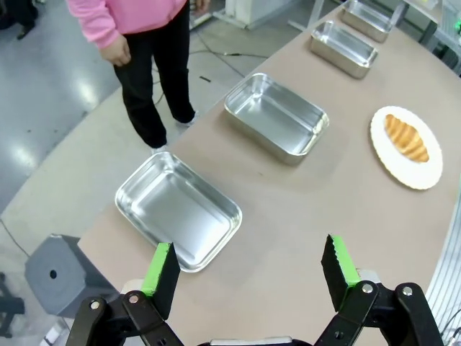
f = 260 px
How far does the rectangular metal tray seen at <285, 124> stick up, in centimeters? About 5 cm.
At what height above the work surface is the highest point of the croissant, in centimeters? About 4 cm.
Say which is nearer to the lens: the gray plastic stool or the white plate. The white plate.
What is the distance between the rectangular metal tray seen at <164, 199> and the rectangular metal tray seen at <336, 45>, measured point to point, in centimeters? About 64 cm.
